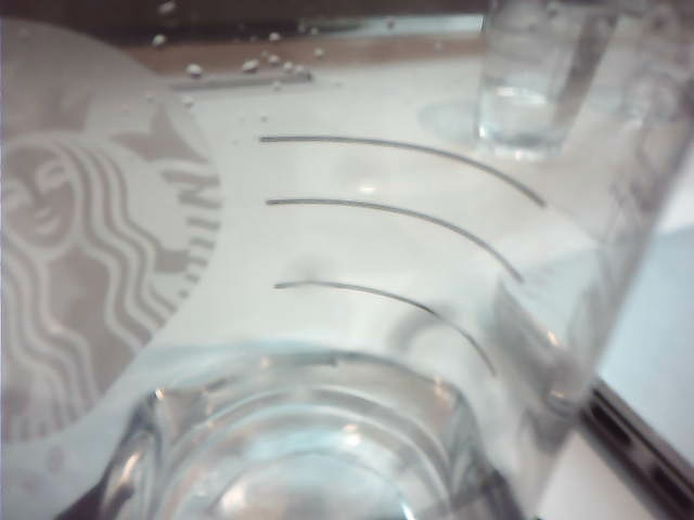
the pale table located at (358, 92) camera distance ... 43.3 centimetres
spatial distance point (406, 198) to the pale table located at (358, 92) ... 18.5 centimetres
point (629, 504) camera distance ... 13.5 centimetres
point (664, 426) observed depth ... 13.3 centimetres
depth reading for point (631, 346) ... 15.8 centimetres
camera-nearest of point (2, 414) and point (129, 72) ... Point (2, 414)
